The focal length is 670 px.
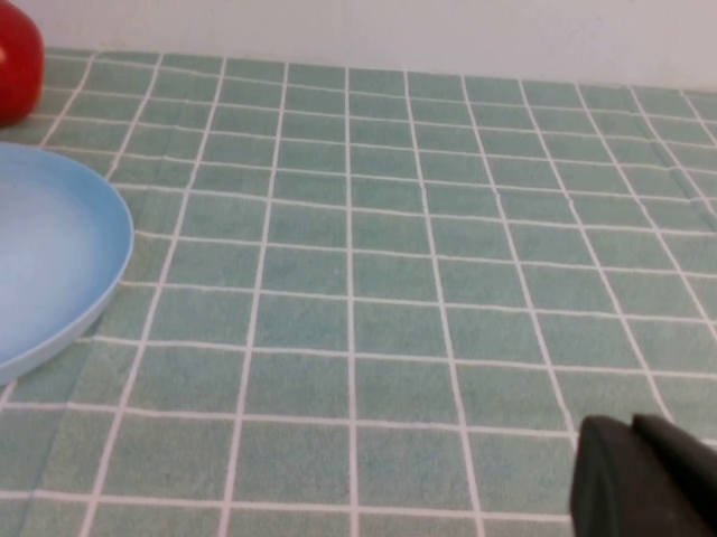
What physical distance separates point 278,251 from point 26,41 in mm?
208

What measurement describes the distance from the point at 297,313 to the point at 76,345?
108 mm

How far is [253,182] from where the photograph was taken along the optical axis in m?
0.44

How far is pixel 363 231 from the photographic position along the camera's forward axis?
413mm

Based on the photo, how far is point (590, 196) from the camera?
46.8cm

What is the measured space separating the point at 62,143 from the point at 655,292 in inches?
15.01

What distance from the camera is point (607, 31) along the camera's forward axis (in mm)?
569

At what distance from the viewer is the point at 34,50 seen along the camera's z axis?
16.86 inches

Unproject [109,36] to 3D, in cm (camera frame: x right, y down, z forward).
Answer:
(-19.0, -19.1, 54.1)

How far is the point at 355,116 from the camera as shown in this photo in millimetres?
515

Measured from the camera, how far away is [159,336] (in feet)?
1.10

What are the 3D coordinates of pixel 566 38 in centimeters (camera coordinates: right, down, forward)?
(18.1, -19.9, 57.1)

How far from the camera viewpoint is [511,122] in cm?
53.4

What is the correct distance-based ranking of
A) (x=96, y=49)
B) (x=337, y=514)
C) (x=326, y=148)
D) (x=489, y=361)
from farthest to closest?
(x=96, y=49)
(x=326, y=148)
(x=489, y=361)
(x=337, y=514)

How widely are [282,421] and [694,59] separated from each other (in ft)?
1.66

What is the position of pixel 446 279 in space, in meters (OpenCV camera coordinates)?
(0.056, 0.002, 0.388)

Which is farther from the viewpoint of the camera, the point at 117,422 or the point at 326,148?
the point at 326,148

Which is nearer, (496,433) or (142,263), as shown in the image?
(496,433)

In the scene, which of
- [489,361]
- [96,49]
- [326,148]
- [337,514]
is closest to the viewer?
[337,514]

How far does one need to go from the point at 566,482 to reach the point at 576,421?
0.119 feet

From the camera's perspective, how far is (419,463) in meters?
0.30

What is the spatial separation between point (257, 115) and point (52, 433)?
0.28 m

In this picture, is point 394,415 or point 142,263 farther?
point 142,263
